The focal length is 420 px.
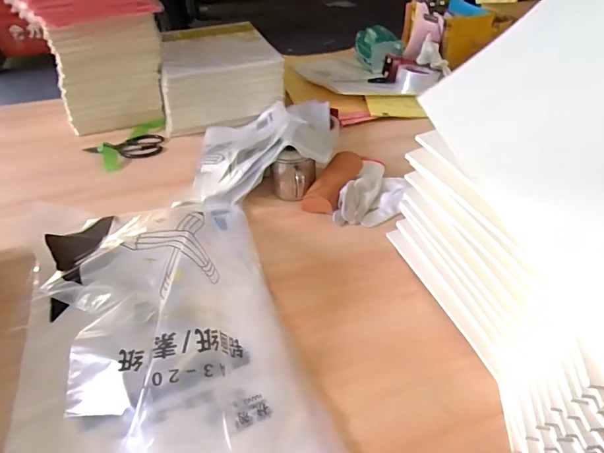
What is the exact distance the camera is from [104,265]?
1.681ft

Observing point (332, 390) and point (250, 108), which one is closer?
point (332, 390)

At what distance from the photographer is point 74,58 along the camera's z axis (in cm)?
88.9

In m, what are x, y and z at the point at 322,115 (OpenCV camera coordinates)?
(0.045, -0.238, 0.905)

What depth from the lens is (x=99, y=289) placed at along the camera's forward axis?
0.514 metres

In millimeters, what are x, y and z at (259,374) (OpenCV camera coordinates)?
(-51, 178, 506)

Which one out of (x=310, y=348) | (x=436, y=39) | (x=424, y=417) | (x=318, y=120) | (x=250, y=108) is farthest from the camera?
(x=436, y=39)

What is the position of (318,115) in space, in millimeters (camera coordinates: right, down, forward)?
(34, -237, 901)

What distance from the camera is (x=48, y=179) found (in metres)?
0.944

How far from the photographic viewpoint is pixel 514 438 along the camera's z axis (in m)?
0.448

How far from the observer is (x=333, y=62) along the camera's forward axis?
123.5cm

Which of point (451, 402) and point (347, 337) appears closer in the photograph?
point (451, 402)

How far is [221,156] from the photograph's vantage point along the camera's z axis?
81.8cm

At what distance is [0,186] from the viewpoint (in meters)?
0.859

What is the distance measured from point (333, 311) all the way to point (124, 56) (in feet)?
2.424

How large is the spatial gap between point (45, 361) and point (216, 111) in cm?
63.3

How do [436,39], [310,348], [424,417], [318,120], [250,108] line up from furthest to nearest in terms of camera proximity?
1. [436,39]
2. [250,108]
3. [318,120]
4. [310,348]
5. [424,417]

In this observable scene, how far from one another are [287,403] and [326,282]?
0.609 ft

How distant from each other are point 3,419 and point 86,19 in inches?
29.27

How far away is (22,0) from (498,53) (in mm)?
835

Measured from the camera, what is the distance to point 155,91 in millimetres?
972

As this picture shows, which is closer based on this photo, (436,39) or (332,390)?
(332,390)

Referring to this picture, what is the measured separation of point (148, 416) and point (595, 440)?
43.2cm
